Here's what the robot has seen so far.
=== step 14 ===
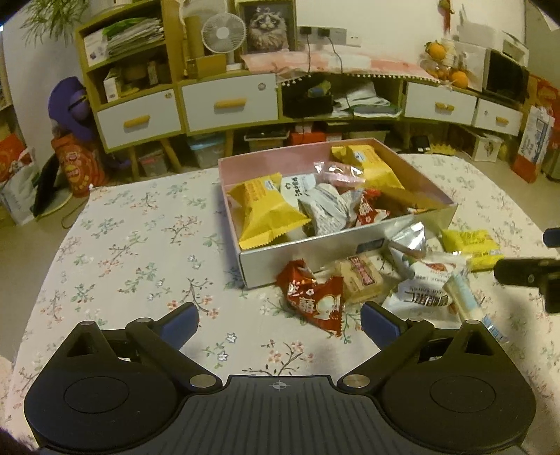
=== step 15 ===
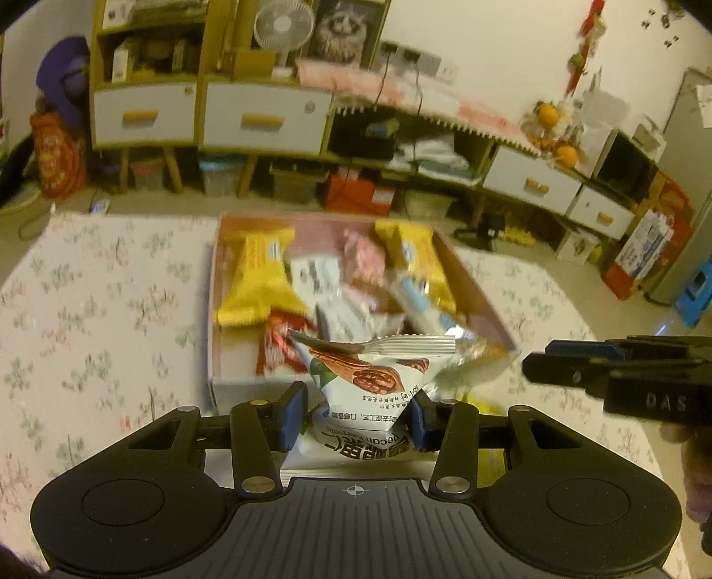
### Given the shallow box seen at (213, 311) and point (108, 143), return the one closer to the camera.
the shallow box seen at (213, 311)

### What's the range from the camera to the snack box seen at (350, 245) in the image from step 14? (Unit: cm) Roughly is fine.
24 centimetres

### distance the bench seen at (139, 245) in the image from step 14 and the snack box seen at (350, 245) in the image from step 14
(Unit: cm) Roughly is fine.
25 centimetres

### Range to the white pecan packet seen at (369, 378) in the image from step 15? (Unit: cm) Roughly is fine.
13 centimetres

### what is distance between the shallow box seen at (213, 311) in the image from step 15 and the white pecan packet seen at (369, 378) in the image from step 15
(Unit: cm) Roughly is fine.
15 centimetres

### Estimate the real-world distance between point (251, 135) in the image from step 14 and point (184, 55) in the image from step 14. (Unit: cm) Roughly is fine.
47 centimetres

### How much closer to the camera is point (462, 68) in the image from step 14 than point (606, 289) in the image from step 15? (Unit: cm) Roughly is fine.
38 centimetres

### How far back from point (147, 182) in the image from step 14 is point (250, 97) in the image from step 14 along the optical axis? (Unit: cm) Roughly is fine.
48 centimetres

